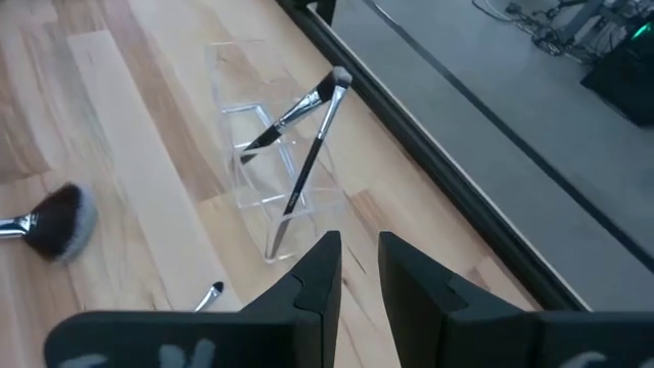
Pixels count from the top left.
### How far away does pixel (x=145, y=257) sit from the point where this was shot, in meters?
0.257 m

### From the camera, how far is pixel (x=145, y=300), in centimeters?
24.1 cm

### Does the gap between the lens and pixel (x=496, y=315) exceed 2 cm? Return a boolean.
true

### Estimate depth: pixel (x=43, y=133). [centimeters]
29.8 cm

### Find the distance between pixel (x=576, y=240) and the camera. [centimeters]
140.8 cm

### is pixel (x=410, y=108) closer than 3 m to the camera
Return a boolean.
true

